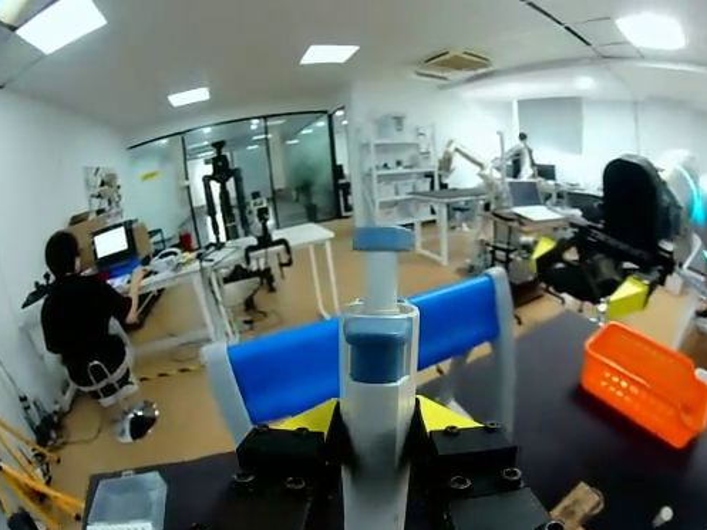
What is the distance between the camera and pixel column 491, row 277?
1.0 feet.
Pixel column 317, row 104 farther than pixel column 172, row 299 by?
7.4 feet.
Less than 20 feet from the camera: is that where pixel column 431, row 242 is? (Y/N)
Y.
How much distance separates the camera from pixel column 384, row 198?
14.9 feet.
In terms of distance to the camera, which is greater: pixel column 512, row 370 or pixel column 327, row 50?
Pixel column 327, row 50.
